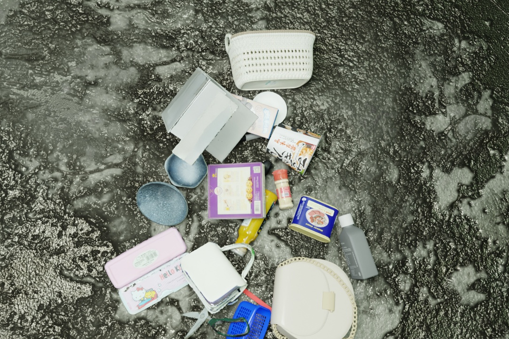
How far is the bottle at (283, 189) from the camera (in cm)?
118.9
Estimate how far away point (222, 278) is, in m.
1.031
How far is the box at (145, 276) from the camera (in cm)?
108.7
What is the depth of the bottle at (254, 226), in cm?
114.9
